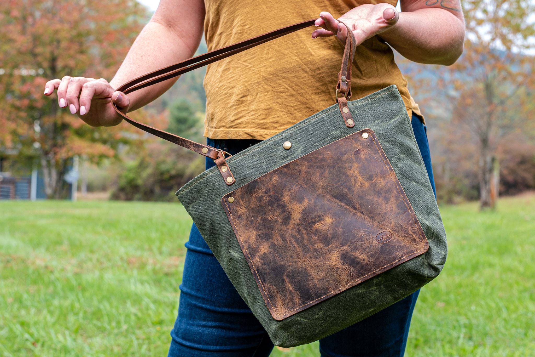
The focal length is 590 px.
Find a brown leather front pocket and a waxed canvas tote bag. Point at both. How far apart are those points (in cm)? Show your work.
Brown leather front pocket: at (324, 224), depth ≈ 86.5 cm
Waxed canvas tote bag: at (316, 209), depth ≈ 87.0 cm
Offset in the image plane ≈ 2.4 cm
Depth offset = 87.0 - 86.5 = 0.5 cm
Distance = √(offset in the image plane² + depth offset²) = √(2.4² + 0.5²) = 2.5 cm
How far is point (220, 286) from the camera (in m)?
0.992
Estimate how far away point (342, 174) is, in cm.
87.3
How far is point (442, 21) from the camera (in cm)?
99.2
